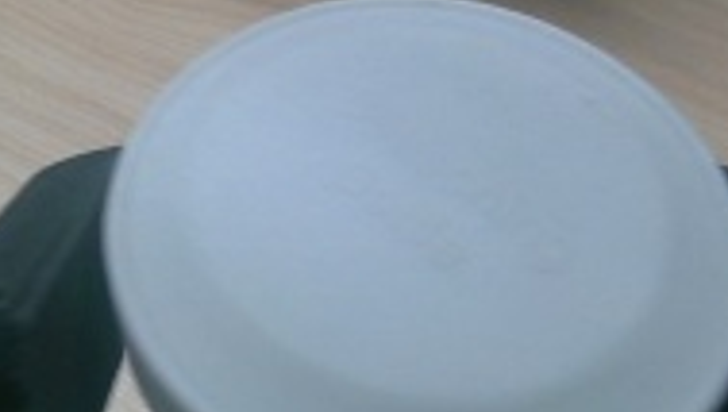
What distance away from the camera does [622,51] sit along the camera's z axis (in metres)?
0.351

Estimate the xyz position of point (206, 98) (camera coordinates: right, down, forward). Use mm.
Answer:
(-16, -11, 83)

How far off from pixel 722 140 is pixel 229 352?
0.968 feet

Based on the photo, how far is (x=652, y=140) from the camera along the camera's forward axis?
0.085 m

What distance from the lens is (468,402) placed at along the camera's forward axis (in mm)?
67

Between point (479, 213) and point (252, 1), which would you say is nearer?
point (479, 213)

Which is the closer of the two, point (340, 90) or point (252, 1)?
point (340, 90)

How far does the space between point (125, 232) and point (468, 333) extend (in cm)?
3.1

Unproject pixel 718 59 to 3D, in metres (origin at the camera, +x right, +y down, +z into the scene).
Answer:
(0.145, -0.061, 0.351)

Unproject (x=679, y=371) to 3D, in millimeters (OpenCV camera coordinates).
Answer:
(26, 13, 71)

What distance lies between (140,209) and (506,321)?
34 millimetres

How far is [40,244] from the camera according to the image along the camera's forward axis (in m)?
0.077

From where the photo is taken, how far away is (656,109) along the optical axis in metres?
0.087

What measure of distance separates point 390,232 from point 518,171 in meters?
0.014

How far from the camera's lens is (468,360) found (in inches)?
2.73

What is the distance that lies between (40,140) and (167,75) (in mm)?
56

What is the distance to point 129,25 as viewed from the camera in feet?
1.147

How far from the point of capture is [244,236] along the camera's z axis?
74 millimetres

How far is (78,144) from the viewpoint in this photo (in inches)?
12.08

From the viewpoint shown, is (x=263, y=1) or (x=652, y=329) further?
(x=263, y=1)
